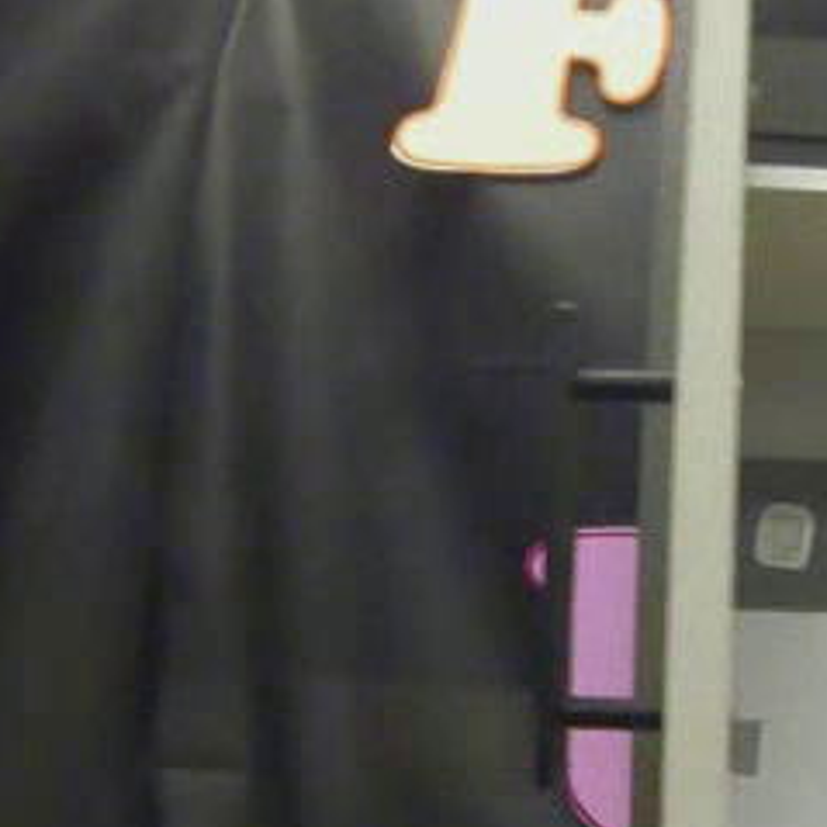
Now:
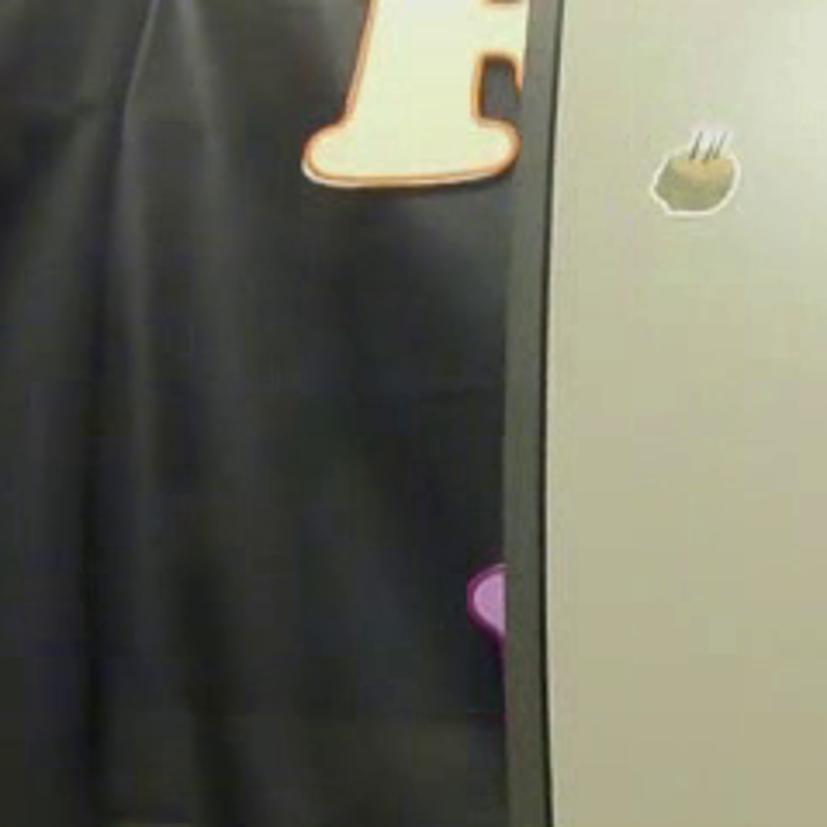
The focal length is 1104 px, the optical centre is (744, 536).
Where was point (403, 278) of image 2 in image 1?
[481, 259]
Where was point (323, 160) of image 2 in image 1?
[411, 143]
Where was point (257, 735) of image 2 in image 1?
[303, 688]
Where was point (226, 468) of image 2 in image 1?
[295, 431]
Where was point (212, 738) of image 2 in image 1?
[260, 689]
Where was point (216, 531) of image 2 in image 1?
[279, 490]
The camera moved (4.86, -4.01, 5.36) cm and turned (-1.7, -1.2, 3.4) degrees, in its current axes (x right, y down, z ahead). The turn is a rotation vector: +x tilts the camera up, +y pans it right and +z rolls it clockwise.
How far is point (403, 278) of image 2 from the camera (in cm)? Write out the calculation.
In image 1: (481, 259)
Lens distortion: too large to triangulate
Depth ≈ 79.4 cm
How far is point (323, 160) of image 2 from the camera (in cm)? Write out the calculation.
In image 1: (411, 143)
Lens distortion: too large to triangulate
Depth ≈ 78.7 cm
